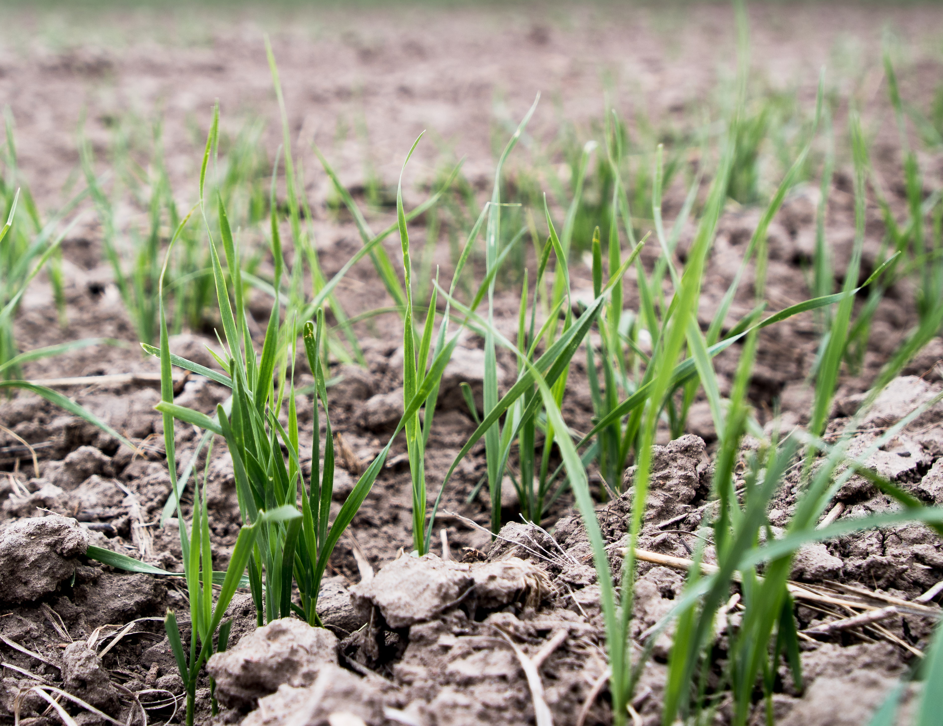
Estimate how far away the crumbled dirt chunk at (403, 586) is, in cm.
68.6
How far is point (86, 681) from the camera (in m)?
0.702
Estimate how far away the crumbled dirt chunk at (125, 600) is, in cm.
74.0
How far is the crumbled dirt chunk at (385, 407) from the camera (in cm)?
86.1
